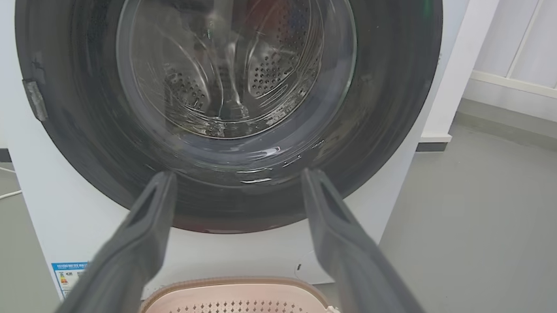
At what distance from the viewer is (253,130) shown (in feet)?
1.69

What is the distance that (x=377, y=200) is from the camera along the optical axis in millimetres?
592

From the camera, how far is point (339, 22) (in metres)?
0.41

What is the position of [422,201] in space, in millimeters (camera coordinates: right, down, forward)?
(462, 145, 1073)

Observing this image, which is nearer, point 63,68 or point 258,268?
point 63,68

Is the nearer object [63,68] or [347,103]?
[63,68]

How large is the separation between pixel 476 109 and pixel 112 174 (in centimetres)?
190.1

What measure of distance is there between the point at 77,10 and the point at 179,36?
12.1cm

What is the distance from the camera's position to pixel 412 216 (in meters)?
0.99

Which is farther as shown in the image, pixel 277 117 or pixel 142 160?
pixel 277 117

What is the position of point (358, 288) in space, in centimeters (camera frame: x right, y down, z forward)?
(1.5, 2.5, 6.2)

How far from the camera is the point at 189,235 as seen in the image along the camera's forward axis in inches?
21.03

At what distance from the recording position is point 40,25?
1.016 ft

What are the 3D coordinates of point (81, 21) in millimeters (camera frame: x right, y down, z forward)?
(-213, -147, 331)

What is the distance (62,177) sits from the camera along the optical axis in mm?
433

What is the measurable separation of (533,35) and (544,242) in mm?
1173

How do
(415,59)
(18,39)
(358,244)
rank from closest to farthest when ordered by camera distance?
(358,244) < (18,39) < (415,59)

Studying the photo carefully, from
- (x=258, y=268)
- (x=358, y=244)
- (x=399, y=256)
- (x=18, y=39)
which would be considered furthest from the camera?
(x=399, y=256)

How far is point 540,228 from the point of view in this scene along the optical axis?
1.00m

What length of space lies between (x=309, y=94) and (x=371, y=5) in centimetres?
15.0

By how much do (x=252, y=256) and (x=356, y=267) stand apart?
562mm

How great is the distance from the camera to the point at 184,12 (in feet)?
1.29

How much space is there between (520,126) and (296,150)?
164.0 centimetres
